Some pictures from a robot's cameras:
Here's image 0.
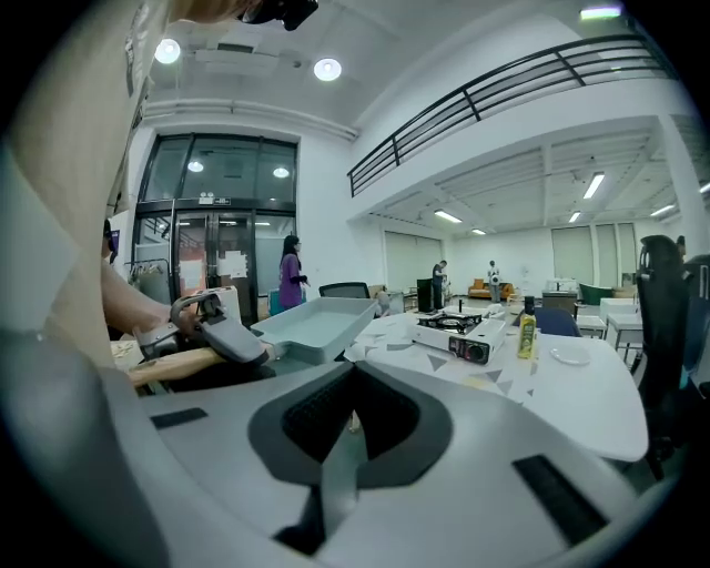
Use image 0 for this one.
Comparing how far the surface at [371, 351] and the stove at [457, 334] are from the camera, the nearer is the stove at [457, 334].
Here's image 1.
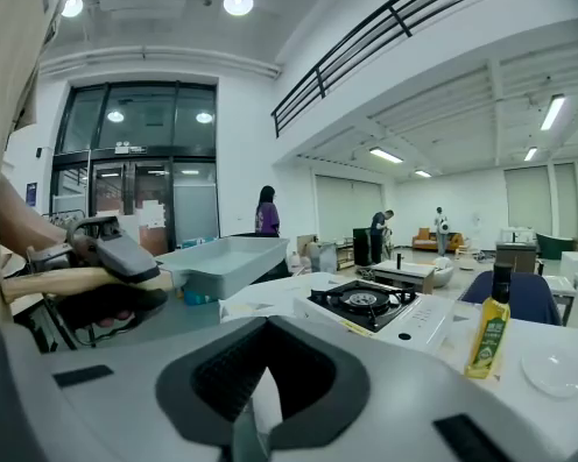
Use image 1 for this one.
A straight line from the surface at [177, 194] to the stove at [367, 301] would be 11.8 feet long.
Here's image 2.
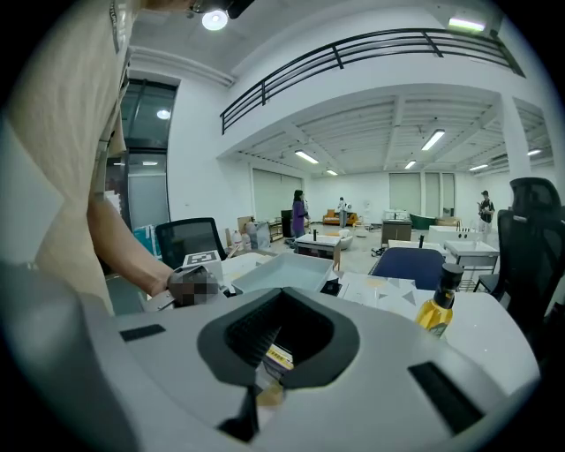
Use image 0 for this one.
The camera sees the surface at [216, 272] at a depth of 8.8 feet.
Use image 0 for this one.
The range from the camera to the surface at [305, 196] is 10.9 feet.
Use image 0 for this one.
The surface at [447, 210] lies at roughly 12.0 feet from the camera.
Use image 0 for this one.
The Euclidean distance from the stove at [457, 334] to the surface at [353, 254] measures 12.0 feet.
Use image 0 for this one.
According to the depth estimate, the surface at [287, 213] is 11.1 feet from the camera.
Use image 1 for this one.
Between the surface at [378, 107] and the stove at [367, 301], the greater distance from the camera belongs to the surface at [378, 107].
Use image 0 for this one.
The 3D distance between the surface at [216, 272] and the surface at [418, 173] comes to 12.7 feet.
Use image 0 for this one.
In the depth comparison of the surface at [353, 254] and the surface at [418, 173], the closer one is the surface at [418, 173].
